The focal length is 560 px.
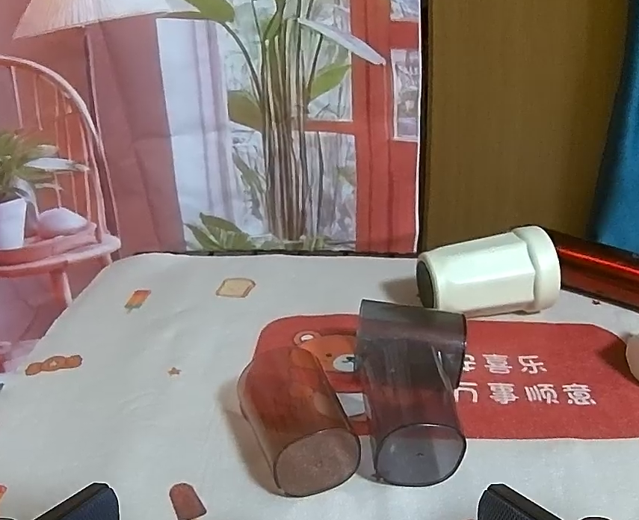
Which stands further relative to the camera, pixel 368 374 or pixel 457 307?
pixel 457 307

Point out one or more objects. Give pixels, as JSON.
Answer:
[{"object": "brown transparent plastic cup", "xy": [297, 422]}]

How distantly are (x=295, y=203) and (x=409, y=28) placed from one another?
1.064 ft

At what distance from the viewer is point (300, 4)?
742 mm

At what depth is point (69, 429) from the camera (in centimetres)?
41.4

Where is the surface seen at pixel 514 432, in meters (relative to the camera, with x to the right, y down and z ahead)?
(0.155, 0.131, 0.406)

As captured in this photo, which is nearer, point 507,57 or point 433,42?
point 507,57

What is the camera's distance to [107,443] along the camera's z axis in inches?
15.80

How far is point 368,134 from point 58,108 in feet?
1.53

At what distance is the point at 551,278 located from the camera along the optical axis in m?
0.52

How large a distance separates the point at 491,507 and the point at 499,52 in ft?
2.33

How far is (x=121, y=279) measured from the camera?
670 millimetres

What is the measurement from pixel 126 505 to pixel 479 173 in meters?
0.66

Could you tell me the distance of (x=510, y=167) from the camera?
75.7 cm

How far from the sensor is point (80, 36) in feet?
2.35

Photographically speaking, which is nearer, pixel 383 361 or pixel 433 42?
pixel 383 361

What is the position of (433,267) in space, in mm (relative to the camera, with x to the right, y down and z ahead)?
(108, 5, 529)

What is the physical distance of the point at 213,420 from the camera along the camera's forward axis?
42.7cm
